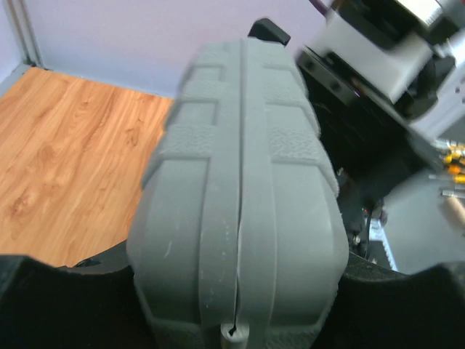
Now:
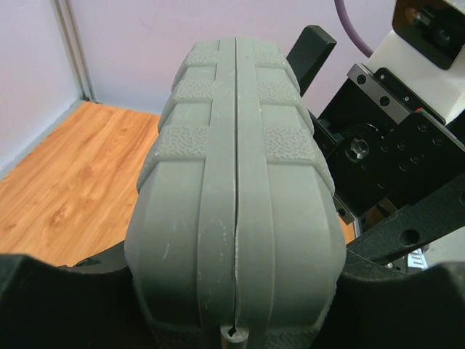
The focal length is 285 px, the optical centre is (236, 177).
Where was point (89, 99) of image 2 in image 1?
[35, 64]
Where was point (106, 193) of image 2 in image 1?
[74, 176]
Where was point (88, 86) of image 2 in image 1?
[33, 49]
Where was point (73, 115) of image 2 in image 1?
[18, 83]
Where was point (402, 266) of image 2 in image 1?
[365, 239]
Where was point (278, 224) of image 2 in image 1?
moved
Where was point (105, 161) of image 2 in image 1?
[68, 139]
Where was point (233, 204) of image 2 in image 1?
moved
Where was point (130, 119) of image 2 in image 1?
[90, 91]
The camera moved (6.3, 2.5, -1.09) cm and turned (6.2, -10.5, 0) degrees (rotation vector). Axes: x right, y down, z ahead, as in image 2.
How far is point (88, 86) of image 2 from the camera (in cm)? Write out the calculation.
In image 1: (33, 49)
Lens distortion: small
With the camera's turn undone = (33, 49) rotated by (-6.2, 10.5, 0) degrees = (109, 95)
Parallax in x = 109 − 88 = 21 px
Pixels from centre = 109 − 236 = -127 px
Depth = (focal length × move right − pixels from centre × move ahead) / parallax = (285 × 6.3 − (-127) × (-1.09)) / 21 = (1795.5 − 138.43) / 21 = 1657.07 / 21 = 78.9 cm
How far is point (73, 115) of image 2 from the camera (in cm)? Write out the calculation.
In image 1: (18, 83)
Lens distortion: small
With the camera's turn undone = (18, 83) rotated by (-6.2, 10.5, 0) degrees = (96, 124)
Parallax in x = 96 − 73 = 23 px
Pixels from centre = 96 − 236 = -140 px
Depth = (focal length × move right − pixels from centre × move ahead) / parallax = (285 × 6.3 − (-140) × (-1.09)) / 23 = (1795.5 − 152.6) / 23 = 1642.9 / 23 = 71.4 cm
